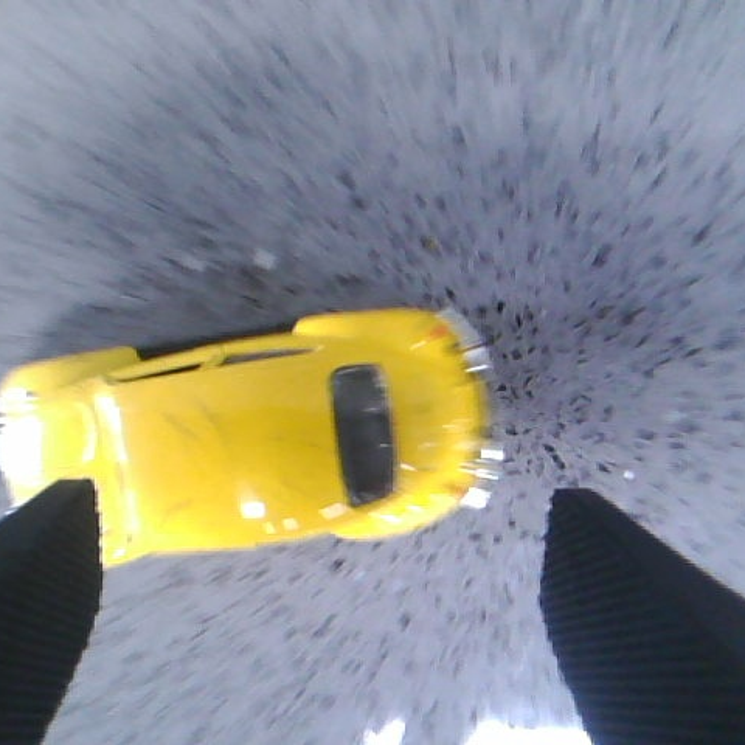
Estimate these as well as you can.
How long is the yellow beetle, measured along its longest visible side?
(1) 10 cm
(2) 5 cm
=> 1
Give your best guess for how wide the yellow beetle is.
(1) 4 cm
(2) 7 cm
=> 1
